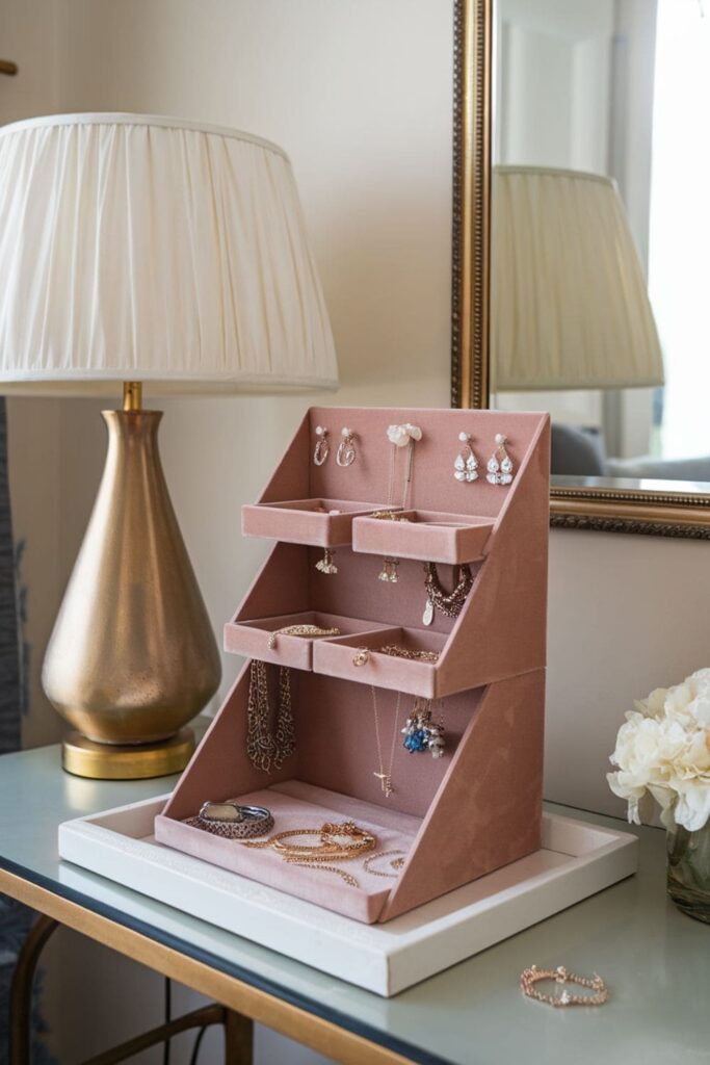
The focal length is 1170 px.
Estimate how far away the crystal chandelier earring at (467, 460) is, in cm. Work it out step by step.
Opposite edges: (466, 433), (466, 483)
Real size ~ 4.1 cm
Apparent size = 483 - 433 = 50 px
Depth = focal length * real size / apparent size = 1170 * 4.1 / 50 = 95.9 cm
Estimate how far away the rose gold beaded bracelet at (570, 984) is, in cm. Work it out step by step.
Opposite edges: (520, 986), (607, 988)
Real size ~ 5.8 cm
Apparent size = sqrt((607 - 520)**2 + (988 - 986)**2) = 87 px
Depth = focal length * real size / apparent size = 1170 * 5.8 / 87 = 78.0 cm
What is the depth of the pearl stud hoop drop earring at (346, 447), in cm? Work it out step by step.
Opposite edges: (350, 428), (342, 467)
Real size ~ 3.6 cm
Apparent size = sqrt((350 - 342)**2 + (467 - 428)**2) = 40 px
Depth = focal length * real size / apparent size = 1170 * 3.6 / 40 = 105.3 cm
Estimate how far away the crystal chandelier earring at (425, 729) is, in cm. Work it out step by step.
Opposite edges: (421, 701), (421, 753)
Real size ~ 4.2 cm
Apparent size = 753 - 701 = 52 px
Depth = focal length * real size / apparent size = 1170 * 4.2 / 52 = 94.5 cm
